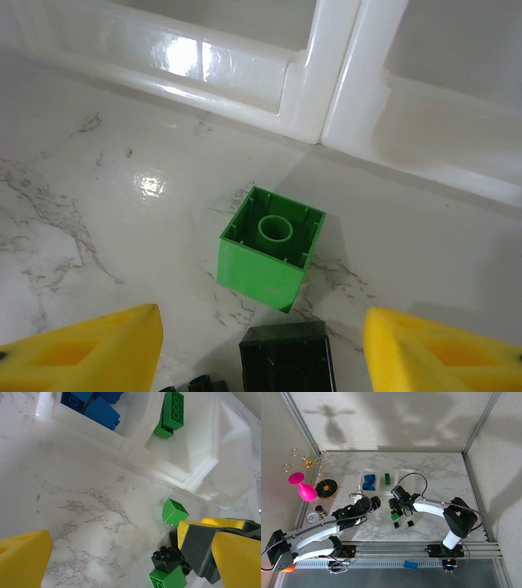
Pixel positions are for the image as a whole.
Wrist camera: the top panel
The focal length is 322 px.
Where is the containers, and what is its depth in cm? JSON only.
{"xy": [324, 78], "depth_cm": 9.5}
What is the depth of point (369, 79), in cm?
9.0
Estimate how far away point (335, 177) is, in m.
0.137
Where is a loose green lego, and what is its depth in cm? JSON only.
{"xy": [271, 247], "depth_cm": 11.3}
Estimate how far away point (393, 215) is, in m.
0.132
